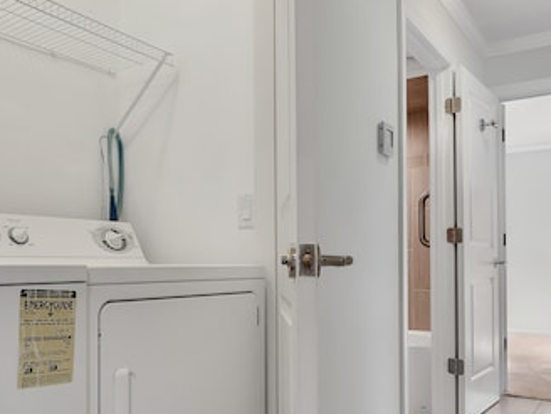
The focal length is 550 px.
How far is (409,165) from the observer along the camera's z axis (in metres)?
4.37

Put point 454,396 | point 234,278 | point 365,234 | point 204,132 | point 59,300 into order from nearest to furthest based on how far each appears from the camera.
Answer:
point 59,300
point 234,278
point 204,132
point 365,234
point 454,396

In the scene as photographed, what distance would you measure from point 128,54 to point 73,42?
0.69 feet

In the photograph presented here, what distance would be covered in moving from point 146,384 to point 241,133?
849 mm

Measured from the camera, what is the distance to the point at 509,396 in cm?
394

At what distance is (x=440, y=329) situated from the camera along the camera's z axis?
10.4 feet

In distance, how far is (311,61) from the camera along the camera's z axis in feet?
4.02

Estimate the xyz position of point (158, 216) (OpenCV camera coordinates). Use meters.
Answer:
(-0.41, 0.03, 1.90)

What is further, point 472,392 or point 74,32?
point 472,392

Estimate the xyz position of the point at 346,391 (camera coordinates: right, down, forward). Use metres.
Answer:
(0.25, 0.65, 1.95)

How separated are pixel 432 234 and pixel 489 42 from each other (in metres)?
1.61

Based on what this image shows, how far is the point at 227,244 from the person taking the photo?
1.74 meters

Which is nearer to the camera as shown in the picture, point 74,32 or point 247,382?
point 247,382

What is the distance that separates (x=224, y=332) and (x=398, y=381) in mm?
1259

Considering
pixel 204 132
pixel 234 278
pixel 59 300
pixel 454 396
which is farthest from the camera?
pixel 454 396

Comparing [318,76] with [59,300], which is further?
[318,76]

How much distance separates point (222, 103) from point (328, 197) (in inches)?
18.7

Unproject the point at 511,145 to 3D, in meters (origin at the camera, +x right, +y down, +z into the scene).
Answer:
(2.94, -0.75, 7.66)

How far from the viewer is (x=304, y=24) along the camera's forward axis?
121cm

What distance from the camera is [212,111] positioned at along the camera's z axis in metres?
1.82

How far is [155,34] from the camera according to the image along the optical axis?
199 cm

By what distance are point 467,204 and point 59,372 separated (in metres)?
2.74

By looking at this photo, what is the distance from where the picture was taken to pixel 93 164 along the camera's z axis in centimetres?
199
